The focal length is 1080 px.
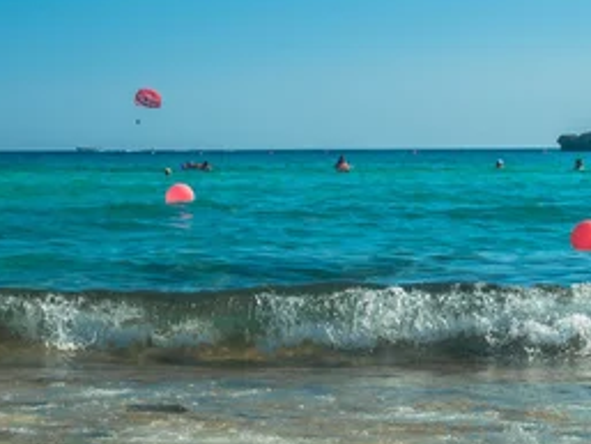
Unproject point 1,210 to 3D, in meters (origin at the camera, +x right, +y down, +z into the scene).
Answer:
(-9.43, -0.37, 34.27)

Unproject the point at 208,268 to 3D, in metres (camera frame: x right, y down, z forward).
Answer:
(-1.50, 0.79, 18.42)

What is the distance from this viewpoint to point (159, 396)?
950cm

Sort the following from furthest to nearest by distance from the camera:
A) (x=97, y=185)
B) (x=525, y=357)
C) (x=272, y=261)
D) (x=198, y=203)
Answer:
1. (x=97, y=185)
2. (x=198, y=203)
3. (x=272, y=261)
4. (x=525, y=357)

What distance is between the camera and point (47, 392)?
972 cm

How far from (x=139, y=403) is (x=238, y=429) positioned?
1415mm

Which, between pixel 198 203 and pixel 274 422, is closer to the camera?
pixel 274 422

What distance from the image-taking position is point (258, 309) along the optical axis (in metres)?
13.7

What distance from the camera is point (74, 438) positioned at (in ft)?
24.8

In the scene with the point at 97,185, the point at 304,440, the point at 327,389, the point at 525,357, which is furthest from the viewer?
the point at 97,185

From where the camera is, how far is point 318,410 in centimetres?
878

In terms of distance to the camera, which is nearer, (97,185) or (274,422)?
(274,422)

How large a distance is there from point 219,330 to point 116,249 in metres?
8.44

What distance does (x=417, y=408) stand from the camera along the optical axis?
8.95 metres

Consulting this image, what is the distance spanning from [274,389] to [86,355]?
3521 millimetres

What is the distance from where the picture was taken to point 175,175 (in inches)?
2766

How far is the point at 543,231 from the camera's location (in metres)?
25.5

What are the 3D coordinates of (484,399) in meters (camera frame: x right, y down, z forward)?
(1.65, 1.55, 9.46)

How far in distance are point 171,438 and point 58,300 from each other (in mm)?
6745

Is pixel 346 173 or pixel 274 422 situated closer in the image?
pixel 274 422

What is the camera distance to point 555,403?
9222mm

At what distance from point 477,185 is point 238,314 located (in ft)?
131

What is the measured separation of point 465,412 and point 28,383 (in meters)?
4.22
